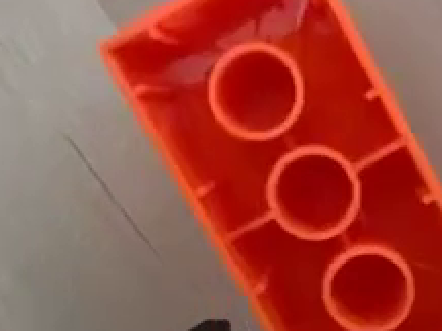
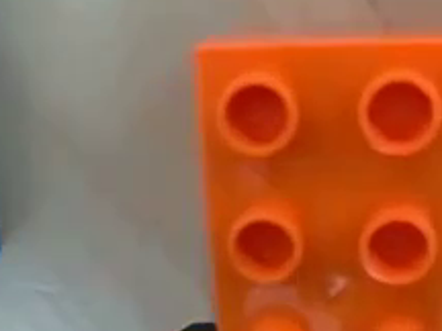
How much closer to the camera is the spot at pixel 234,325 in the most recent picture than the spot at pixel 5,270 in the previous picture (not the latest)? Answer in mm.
29 millimetres.
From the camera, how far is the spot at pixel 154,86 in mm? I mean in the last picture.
97 millimetres.
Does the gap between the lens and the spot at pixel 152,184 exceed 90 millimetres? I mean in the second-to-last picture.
Yes.
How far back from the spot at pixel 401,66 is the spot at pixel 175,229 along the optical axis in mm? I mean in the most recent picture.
25 millimetres.
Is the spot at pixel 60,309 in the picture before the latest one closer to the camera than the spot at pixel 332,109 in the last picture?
No.
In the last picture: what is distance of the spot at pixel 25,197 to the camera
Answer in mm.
107 millimetres.
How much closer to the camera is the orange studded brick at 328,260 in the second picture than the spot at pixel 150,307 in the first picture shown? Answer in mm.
29 millimetres.
